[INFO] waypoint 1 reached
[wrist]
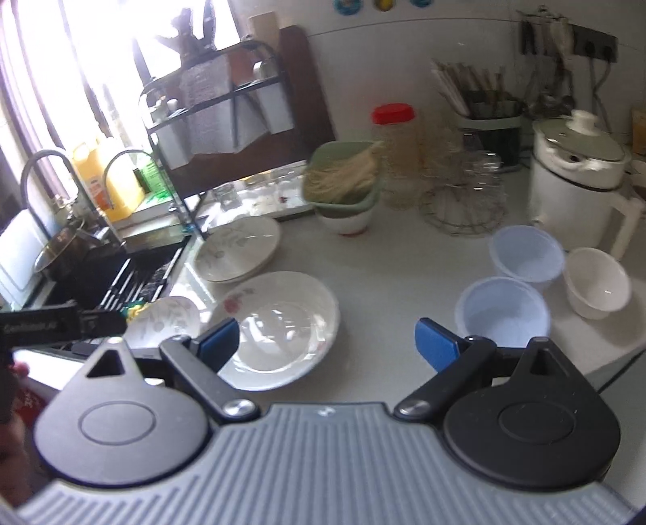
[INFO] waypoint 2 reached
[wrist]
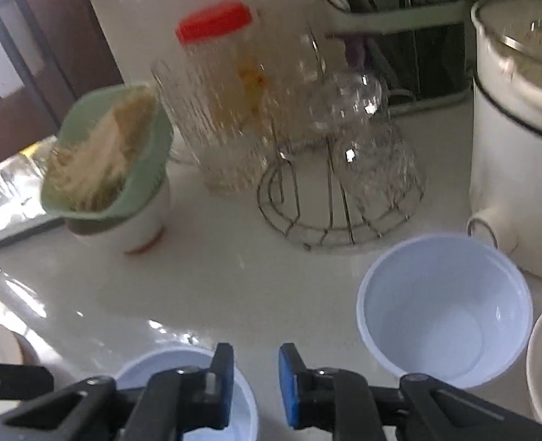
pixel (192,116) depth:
15.8 inches
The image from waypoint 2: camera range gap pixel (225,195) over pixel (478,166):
5.9 inches
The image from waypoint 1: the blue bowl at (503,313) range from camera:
13.6 inches
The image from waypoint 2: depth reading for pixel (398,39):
16.3 inches
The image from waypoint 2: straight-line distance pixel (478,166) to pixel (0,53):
18.7 inches
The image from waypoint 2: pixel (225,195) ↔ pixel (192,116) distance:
3.8 inches
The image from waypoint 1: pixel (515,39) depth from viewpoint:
18.3 inches
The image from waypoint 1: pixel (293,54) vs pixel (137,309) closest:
Pixel (293,54)
